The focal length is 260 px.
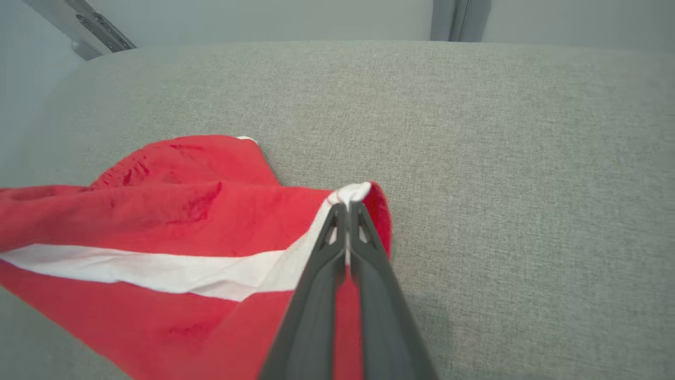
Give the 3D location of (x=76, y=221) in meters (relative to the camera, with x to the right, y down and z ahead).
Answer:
(-0.176, 0.023, 0.169)

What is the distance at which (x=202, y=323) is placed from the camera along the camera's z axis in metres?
0.149

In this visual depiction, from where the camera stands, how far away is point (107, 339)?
0.503 feet

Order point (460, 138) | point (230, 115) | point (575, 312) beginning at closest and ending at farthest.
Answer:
1. point (575, 312)
2. point (460, 138)
3. point (230, 115)

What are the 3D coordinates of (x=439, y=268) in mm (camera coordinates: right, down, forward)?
(67, 52, 170)

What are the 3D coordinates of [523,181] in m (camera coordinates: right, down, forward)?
(0.131, -0.004, 0.181)

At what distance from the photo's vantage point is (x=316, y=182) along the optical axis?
211 mm

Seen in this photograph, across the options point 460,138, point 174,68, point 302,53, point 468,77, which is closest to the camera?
point 460,138

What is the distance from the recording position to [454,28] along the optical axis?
1.834ft

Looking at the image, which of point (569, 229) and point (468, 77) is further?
point (468, 77)

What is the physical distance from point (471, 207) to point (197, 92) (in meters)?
0.297

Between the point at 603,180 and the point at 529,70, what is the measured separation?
113 millimetres

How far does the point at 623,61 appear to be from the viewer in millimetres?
215

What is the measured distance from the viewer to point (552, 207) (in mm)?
171

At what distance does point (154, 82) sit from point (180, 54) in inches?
2.16

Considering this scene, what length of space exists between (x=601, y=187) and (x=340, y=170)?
0.599 ft

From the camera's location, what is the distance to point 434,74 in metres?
0.240

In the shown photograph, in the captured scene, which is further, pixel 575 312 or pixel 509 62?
pixel 509 62

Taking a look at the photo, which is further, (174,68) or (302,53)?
(174,68)

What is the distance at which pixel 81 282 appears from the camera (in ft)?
0.559

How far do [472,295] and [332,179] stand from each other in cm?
12.5

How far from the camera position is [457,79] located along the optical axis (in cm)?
23.2

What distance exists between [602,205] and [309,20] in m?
0.679
